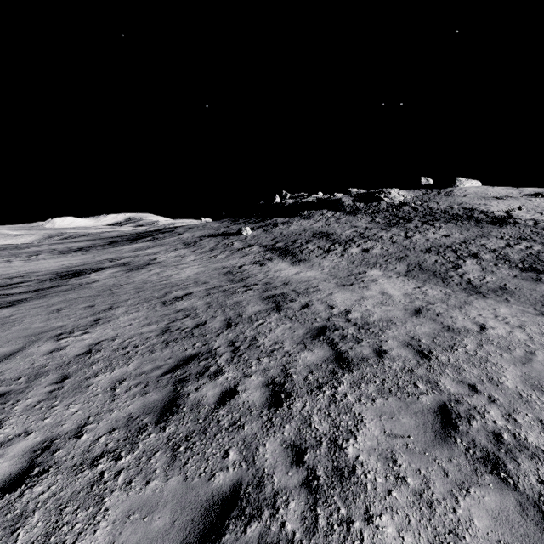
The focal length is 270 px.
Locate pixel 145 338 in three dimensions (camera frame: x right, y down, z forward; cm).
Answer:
(-400, 211, 861)

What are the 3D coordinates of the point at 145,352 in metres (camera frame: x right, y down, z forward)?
(-3.60, 2.29, 7.75)

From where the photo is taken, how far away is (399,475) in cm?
392

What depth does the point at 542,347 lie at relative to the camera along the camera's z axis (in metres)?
7.25

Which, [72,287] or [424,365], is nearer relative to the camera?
[424,365]

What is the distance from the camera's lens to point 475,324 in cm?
879

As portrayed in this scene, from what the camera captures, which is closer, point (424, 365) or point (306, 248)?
point (424, 365)

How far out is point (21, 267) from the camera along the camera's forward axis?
23359 millimetres

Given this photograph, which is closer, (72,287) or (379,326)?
(379,326)

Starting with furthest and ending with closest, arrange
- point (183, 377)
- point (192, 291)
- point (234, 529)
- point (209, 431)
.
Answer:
point (192, 291) > point (183, 377) > point (209, 431) > point (234, 529)

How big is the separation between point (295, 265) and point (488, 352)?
13313mm

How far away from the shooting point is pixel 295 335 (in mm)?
8359

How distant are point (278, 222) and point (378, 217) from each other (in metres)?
15.9

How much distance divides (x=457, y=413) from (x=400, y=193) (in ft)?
171

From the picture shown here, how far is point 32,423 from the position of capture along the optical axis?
509cm

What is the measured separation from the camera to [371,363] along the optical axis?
6723 mm

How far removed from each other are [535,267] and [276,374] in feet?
56.8

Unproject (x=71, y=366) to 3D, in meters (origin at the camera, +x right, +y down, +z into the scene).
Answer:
(-5.20, 2.46, 7.06)

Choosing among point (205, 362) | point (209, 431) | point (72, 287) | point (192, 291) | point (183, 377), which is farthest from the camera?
point (72, 287)

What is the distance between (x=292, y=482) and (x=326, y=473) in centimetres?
52

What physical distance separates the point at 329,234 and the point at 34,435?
2836cm

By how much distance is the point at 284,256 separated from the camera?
2284 cm

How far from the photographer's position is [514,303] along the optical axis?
1095 centimetres
